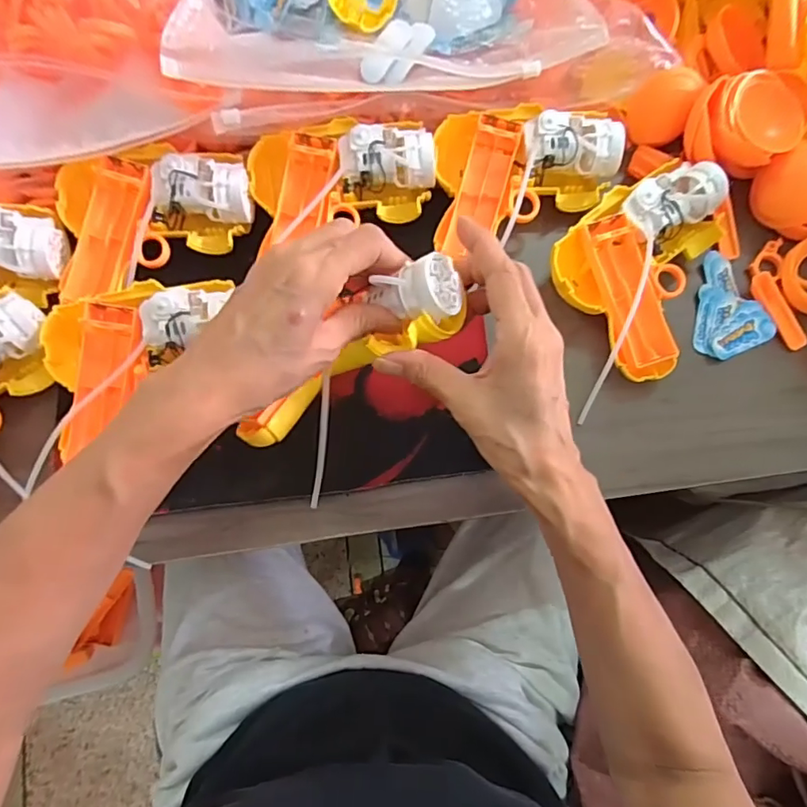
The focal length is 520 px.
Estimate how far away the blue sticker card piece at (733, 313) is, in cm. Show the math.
Endpoints: (717, 251), (717, 360)
Physical size: about 8.4 cm
Size in the image = 360 - 251 = 109 px
Depth = focal length * physical size / size in the image = 520 * 8.4 / 109 = 40.1 cm
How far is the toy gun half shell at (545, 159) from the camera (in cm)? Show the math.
Endpoints: (435, 234), (624, 128)
Physical size: about 16.4 cm
Size in the image = sqrt((624 - 435)^2 + (234 - 128)^2) = 217 px
Depth = focal length * physical size / size in the image = 520 * 16.4 / 217 = 39.3 cm
